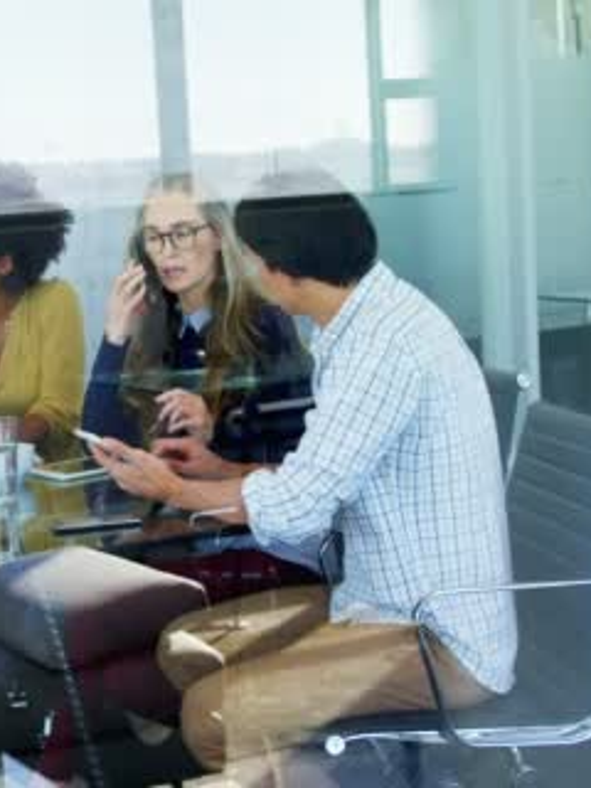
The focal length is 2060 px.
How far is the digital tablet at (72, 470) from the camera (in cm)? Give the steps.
Endpoints: (28, 477), (102, 467)
Physical size: about 16.3 cm
Size in pixels = sqrt((102 - 28)^2 + (477 - 467)^2) = 75 px
Depth = focal length * physical size / size in pixels = 2060 * 16.3 / 75 = 447.7 cm
